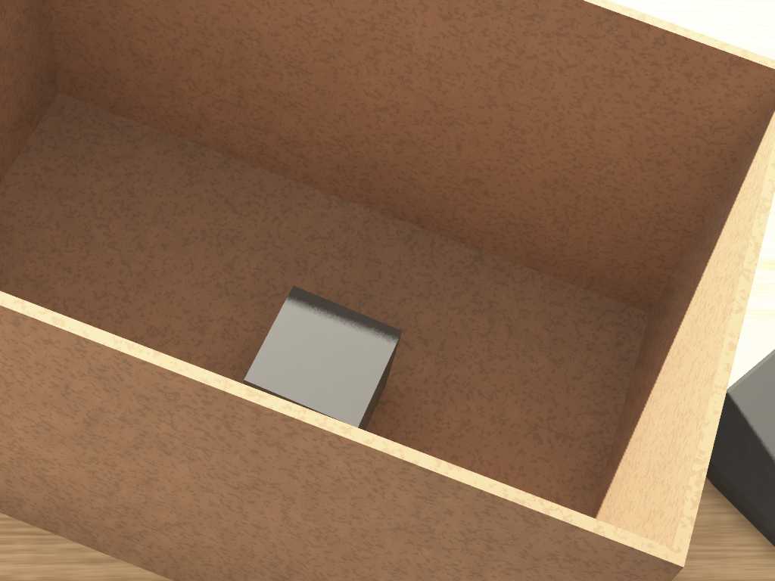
Find which of pixel x=53, y=318 and pixel x=655, y=97 lies farther from the camera.
Answer: Pixel x=655, y=97.
Give me the depth of the cube at x=325, y=358. In m, please.
Answer: 0.550 m.
what is distance between the cube at x=325, y=358 and pixel x=655, y=97
In m, please.
Answer: 0.161 m.
